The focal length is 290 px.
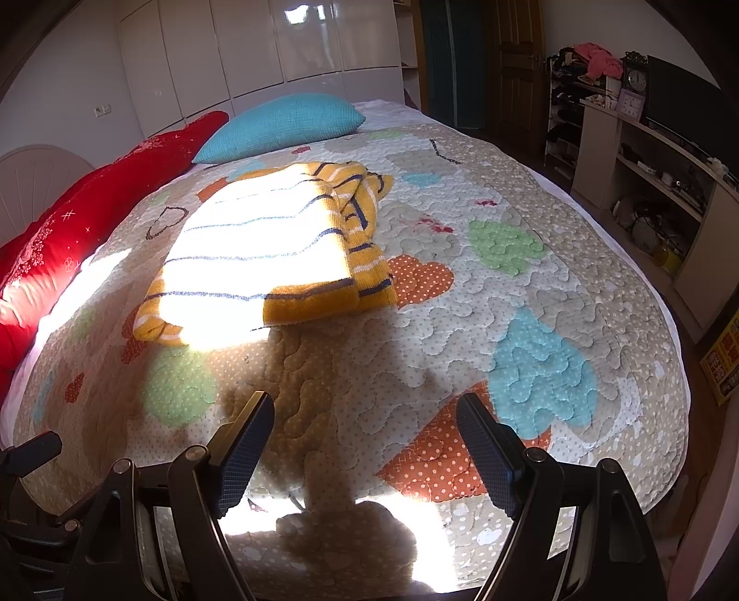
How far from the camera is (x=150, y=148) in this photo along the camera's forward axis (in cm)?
60.6

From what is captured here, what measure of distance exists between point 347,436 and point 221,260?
0.167 meters

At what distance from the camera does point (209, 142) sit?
53.8 cm

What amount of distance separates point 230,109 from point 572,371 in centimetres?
243.4

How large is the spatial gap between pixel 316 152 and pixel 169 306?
462mm

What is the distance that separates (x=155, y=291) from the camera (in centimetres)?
18.0

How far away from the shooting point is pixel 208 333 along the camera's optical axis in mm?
207

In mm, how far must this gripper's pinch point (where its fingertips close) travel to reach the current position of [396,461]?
46

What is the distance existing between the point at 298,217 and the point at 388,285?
99mm

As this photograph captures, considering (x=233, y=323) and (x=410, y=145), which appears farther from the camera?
(x=410, y=145)

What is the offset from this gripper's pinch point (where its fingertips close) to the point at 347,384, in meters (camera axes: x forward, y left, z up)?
(0.046, 0.012, -0.005)

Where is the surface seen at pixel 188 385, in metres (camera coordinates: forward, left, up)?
(0.182, 0.133, -0.050)

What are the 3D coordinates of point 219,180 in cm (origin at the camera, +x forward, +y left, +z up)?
(50.6, 31.5, 30.0)

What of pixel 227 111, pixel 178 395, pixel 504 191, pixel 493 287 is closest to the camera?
pixel 178 395

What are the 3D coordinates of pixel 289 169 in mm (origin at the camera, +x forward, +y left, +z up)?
(287, 87, 172)

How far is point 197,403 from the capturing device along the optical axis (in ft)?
0.563

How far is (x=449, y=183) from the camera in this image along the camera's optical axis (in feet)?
1.113

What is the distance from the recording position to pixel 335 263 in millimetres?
185

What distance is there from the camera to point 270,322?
0.189 m

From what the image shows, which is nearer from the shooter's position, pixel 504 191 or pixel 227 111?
pixel 504 191

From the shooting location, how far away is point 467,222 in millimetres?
276

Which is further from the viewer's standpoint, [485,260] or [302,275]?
[485,260]

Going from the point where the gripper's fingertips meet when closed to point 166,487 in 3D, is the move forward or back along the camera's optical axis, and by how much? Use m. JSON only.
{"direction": "back", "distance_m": 0.073}

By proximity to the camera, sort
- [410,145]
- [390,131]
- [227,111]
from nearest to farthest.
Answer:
[410,145]
[390,131]
[227,111]

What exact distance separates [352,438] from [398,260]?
0.510ft

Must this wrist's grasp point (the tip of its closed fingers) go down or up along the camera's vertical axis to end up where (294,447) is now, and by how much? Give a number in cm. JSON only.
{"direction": "down", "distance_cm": 4.0}

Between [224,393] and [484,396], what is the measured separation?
0.562ft
